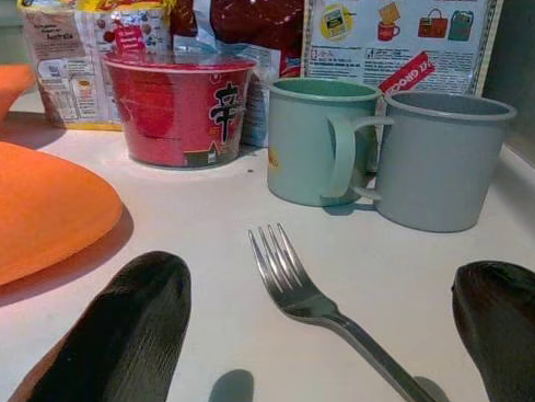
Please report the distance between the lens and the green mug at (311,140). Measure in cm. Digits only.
31.3
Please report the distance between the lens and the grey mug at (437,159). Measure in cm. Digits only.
28.7
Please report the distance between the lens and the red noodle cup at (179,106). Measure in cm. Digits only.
36.3
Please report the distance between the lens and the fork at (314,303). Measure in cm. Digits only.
22.4
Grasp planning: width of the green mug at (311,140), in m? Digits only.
0.082
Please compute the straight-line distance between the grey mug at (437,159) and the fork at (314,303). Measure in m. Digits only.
0.135
